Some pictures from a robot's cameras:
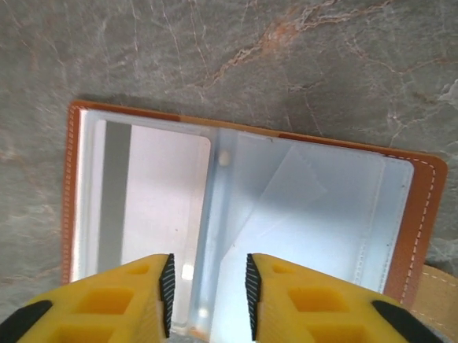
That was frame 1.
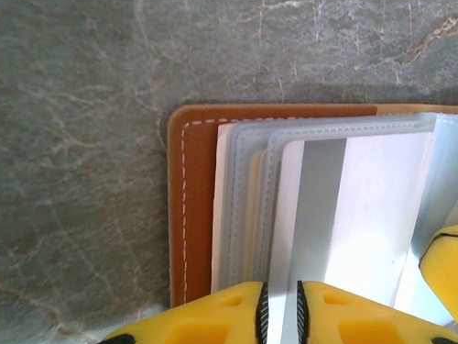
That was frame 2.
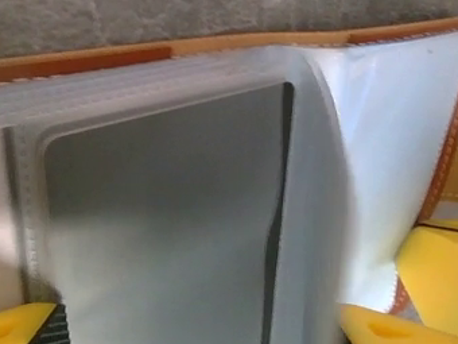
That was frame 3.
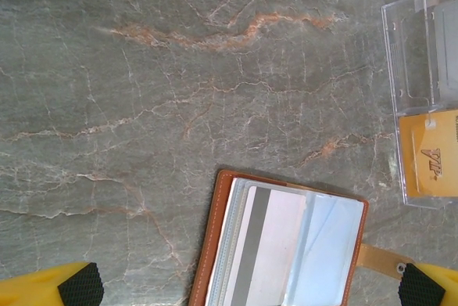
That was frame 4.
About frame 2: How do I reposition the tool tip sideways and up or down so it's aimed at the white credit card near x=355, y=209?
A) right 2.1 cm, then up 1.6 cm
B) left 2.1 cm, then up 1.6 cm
A
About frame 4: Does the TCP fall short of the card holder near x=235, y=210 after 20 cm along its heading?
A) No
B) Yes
A
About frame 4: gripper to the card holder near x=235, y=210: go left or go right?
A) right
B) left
B
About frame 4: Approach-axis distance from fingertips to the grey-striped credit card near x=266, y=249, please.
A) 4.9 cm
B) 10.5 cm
B
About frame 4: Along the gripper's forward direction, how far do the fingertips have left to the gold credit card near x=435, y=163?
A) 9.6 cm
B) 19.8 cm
B
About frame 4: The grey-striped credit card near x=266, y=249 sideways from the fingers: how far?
right 1.2 cm
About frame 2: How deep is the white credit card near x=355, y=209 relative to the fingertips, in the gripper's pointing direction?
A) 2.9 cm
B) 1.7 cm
B
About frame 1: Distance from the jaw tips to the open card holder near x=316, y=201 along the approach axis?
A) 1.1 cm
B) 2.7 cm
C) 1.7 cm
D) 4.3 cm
B
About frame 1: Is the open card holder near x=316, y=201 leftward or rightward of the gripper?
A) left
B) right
B
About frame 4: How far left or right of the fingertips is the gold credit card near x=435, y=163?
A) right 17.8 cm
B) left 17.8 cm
A
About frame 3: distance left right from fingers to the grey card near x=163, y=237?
left 0.5 cm
